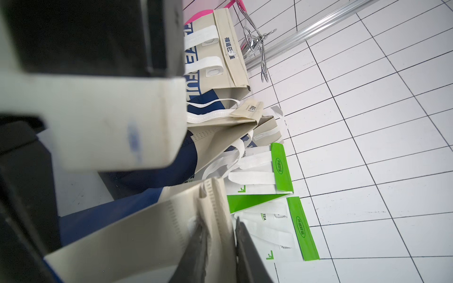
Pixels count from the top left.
Q: How far away along the pointing direction is the bag at (x=216, y=70) from the gripper fingertips?
A: around 10.1 in
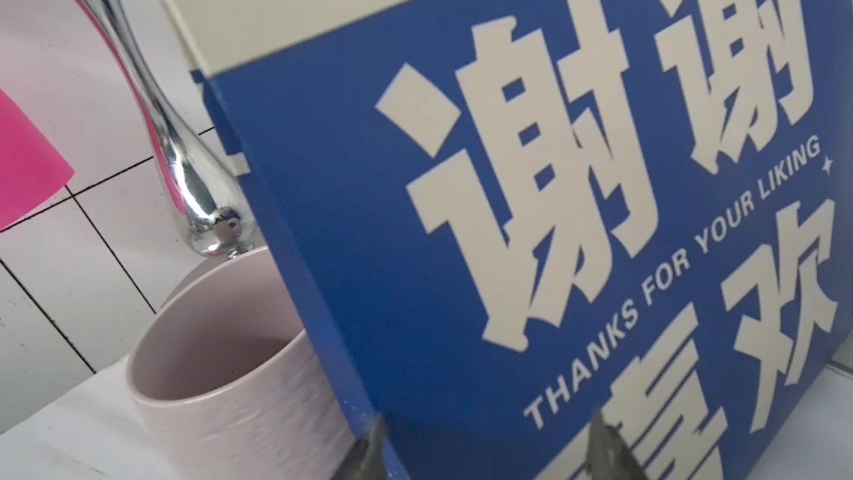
Q: How far away along the pointing direction is the pink mug from the gripper fingertips?
A: around 2.4 in
